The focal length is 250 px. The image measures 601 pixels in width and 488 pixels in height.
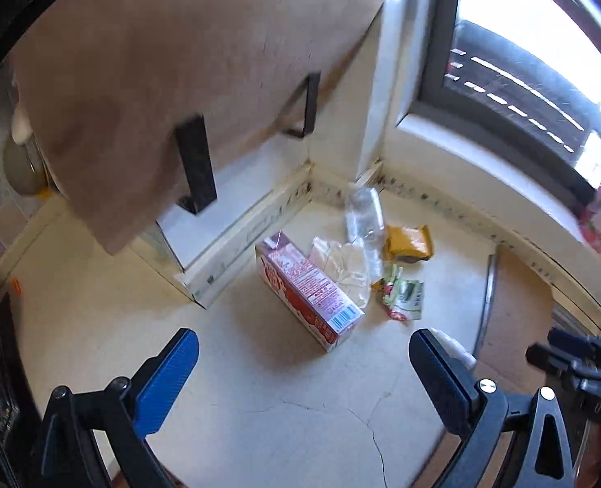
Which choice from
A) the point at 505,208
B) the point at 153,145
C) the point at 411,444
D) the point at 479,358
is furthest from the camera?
the point at 505,208

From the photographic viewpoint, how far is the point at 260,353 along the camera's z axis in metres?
0.25

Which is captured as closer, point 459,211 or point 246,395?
point 246,395

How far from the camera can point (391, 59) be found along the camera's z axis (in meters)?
0.26

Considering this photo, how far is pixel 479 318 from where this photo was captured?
27.7cm

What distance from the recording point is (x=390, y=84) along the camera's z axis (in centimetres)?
30.2

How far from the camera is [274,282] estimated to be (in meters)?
0.28

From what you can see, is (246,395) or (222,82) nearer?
(222,82)

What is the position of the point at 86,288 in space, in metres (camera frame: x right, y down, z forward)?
(-0.342, 0.064, 0.288)

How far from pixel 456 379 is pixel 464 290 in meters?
0.31

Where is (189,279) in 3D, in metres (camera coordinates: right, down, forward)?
(-0.127, 0.040, 0.265)

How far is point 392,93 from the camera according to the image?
32.8cm

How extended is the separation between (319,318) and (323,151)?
26.2cm

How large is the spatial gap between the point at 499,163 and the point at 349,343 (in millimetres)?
425

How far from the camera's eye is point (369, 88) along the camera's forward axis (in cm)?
26.4

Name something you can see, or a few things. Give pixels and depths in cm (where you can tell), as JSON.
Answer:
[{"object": "counter", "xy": [286, 412], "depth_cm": 21.2}, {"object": "yellow pouch", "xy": [408, 243], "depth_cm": 32.0}, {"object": "crumpled clear plastic bag", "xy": [345, 265]}, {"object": "brown cabinet", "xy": [160, 86], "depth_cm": 9.0}, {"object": "pink carton", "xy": [308, 292], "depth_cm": 24.3}, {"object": "clear plastic bottle", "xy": [363, 217]}]

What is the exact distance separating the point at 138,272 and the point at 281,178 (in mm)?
257

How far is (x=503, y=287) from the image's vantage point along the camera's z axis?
11.67 inches
